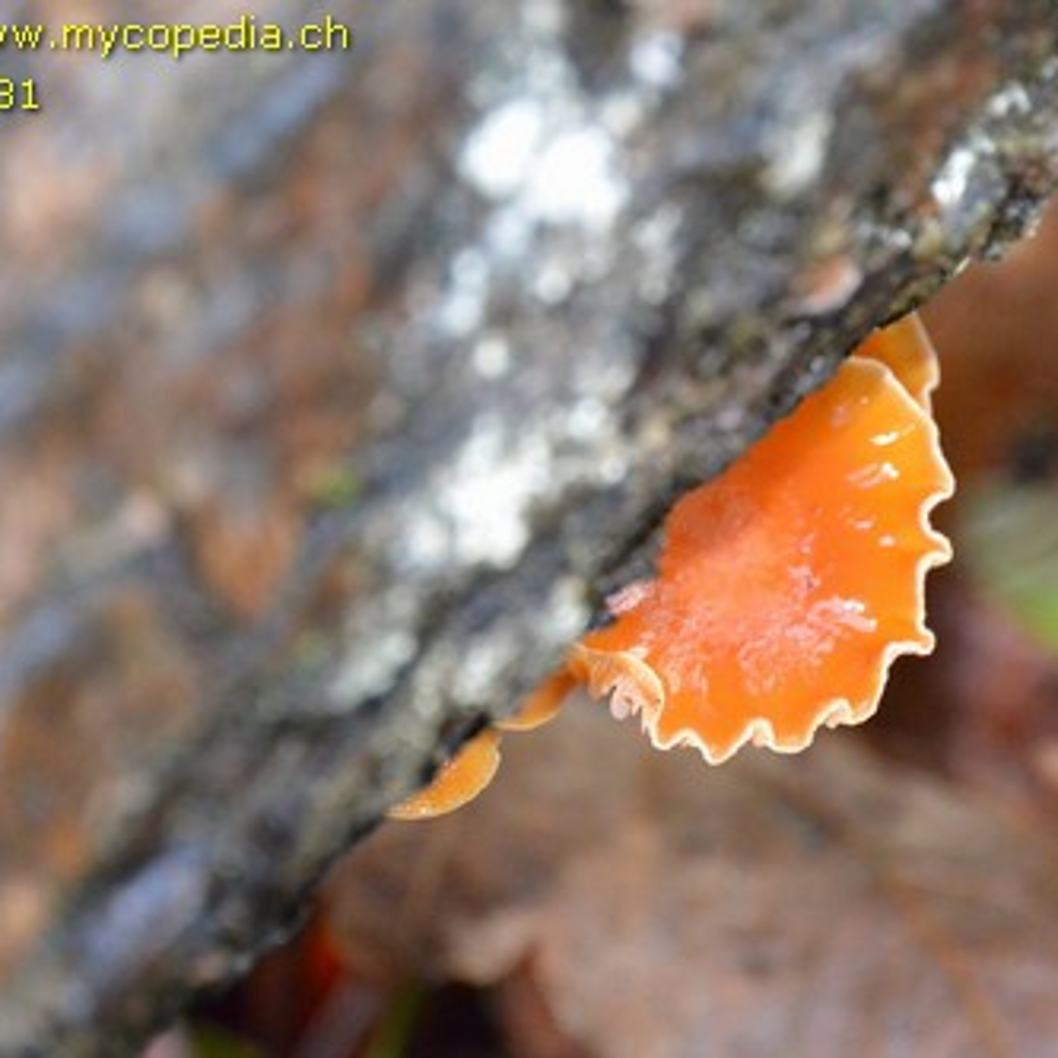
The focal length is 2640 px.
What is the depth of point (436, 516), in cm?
13.2
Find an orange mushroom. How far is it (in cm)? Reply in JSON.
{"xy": [773, 583], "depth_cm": 16.8}
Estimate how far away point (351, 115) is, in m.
0.130
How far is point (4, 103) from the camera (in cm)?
13.4
